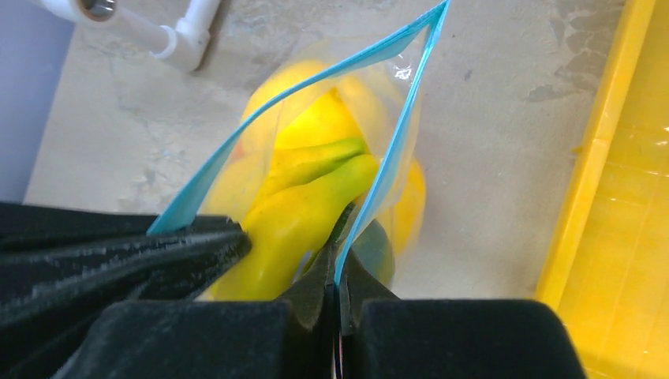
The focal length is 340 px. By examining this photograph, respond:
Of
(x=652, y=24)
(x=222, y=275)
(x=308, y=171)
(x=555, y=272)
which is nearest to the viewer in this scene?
(x=222, y=275)

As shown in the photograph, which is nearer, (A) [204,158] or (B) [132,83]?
(A) [204,158]

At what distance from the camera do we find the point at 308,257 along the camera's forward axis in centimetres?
13.4

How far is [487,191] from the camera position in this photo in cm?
29.7

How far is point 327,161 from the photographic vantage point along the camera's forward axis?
155 mm

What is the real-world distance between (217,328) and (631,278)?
0.338 m

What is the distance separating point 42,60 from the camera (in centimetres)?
43.3

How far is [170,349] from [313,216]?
4.03 inches

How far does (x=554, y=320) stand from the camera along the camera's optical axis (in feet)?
0.109

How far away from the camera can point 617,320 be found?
26.7 cm

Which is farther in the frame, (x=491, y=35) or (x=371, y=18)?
(x=371, y=18)

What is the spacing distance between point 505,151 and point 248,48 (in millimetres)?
276

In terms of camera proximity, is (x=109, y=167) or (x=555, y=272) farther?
(x=109, y=167)

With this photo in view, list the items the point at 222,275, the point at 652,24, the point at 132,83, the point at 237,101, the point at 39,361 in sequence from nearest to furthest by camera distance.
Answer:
the point at 39,361 → the point at 222,275 → the point at 652,24 → the point at 237,101 → the point at 132,83

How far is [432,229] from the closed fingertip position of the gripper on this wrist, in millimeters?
181

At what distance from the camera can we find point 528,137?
28.9 centimetres

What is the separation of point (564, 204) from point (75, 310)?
0.281 metres

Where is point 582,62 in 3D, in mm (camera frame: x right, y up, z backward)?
(199, 108, -279)

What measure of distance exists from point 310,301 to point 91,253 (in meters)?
0.054

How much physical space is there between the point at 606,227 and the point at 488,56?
171 millimetres

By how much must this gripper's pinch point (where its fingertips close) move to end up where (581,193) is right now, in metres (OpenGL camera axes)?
(0.160, 0.026, -0.075)

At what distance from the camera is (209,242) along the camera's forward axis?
10.7 cm

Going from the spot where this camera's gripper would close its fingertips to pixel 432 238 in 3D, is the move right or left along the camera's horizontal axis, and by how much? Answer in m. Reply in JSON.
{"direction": "right", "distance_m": 0.084}

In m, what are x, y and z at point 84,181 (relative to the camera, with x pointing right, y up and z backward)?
(-0.319, 0.015, -0.421)

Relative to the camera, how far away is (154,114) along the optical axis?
0.394 metres

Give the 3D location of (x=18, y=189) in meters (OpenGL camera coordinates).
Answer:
(-0.437, 0.005, -0.459)

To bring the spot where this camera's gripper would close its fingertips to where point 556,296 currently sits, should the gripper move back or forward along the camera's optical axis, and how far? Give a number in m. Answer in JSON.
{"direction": "forward", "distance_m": 0.079}
